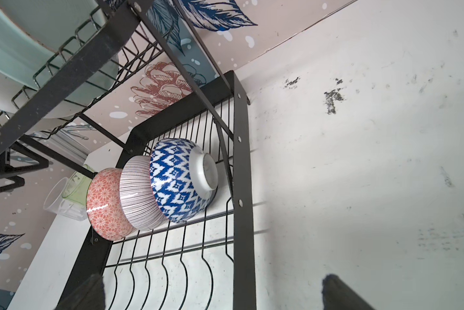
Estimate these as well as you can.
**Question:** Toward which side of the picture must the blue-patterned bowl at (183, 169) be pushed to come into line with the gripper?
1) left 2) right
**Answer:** 2) right

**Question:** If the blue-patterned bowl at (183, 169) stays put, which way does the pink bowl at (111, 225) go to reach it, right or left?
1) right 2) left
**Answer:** 1) right

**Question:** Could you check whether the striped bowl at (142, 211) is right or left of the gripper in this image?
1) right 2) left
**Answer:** 2) left

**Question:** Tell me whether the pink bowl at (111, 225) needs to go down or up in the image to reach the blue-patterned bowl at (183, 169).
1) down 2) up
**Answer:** 2) up

